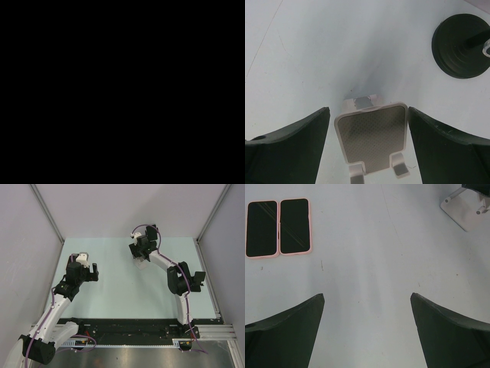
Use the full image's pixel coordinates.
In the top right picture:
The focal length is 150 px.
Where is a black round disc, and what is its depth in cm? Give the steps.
Pixel: (461, 46)
Edge pixels: (460, 14), (460, 78)
Apparent span = 78 − 14 = 64 px
True span ≈ 11.2 cm
Depth = focal length × true span ÷ apparent span = 150 × 11.2 ÷ 64 = 26.2 cm
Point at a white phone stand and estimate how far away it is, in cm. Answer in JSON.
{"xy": [371, 138], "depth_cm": 14.4}
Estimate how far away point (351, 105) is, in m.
0.237
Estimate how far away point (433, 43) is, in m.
0.256
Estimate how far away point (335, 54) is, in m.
0.238
